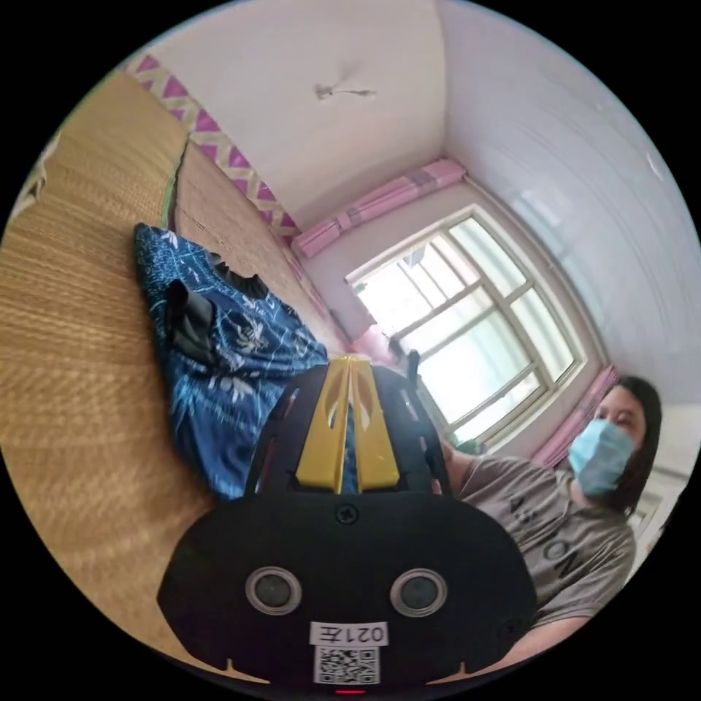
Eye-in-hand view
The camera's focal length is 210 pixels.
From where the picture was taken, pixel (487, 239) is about one hundred ninety-four centimetres away.
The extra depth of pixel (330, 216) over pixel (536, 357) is thirty-four centimetres.
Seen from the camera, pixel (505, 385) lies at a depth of one hundred eighty-two centimetres.
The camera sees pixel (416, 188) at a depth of one hundred seventy-eight centimetres.
